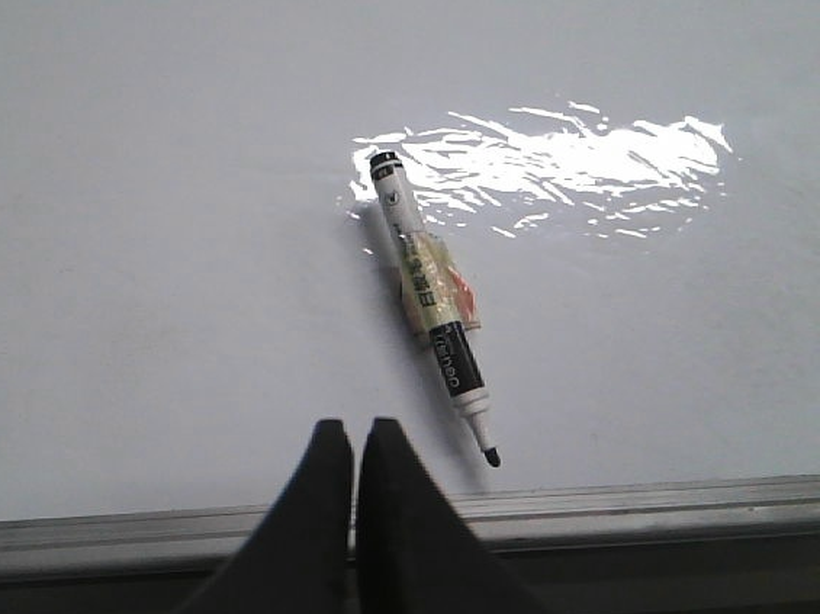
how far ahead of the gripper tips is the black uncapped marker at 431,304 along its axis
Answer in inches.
6.6 in
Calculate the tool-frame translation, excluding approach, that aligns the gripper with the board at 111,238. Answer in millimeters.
left: 106 mm / down: 28 mm
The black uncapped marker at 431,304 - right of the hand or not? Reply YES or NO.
YES
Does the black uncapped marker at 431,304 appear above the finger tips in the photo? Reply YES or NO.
YES
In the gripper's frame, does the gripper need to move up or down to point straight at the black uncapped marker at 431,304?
down
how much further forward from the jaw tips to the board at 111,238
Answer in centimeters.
20.7 cm
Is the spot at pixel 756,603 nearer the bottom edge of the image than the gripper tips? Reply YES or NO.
YES
